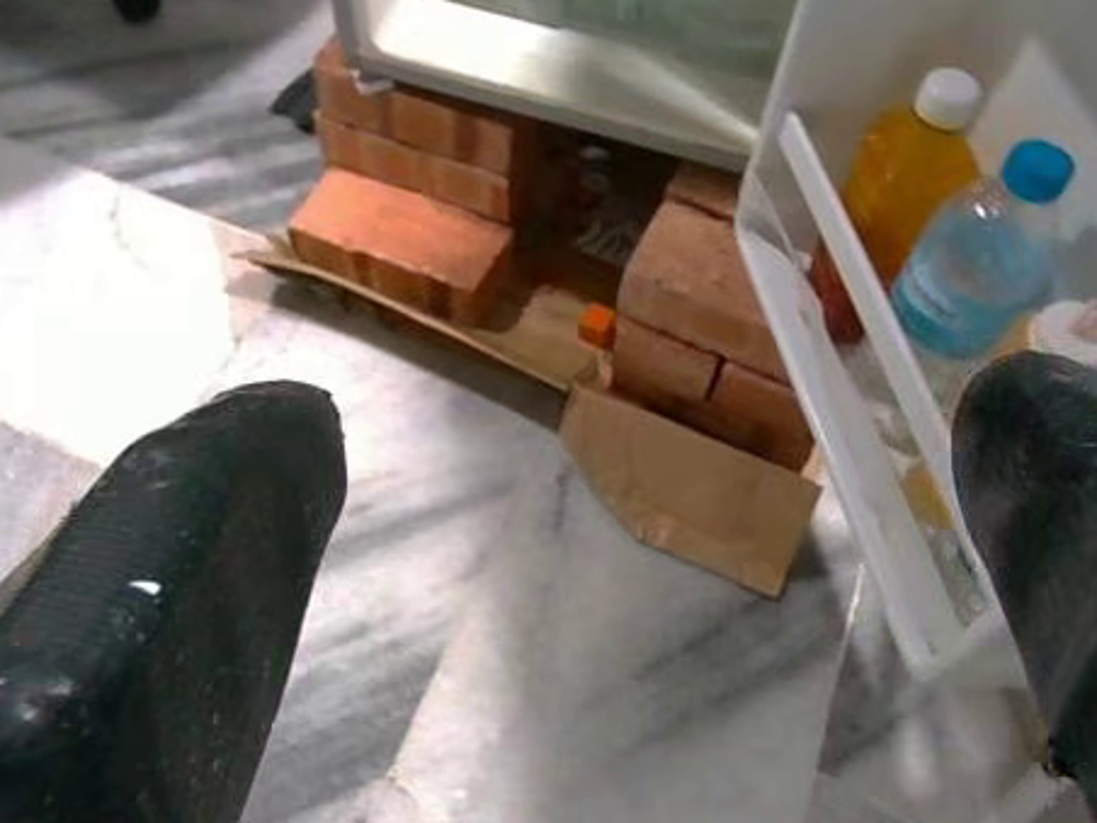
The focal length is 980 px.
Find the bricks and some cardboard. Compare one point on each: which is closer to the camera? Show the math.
Bricks: pixel (411, 207), depth ≈ 93.8 cm
Cardboard: pixel (692, 494), depth ≈ 83.4 cm
Comparison: 83.4 < 93.8
Closer to the camera: cardboard
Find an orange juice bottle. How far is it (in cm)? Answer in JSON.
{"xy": [896, 188], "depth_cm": 50.2}
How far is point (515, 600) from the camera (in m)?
0.82
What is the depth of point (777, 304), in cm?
63.0
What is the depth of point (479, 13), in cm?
84.2
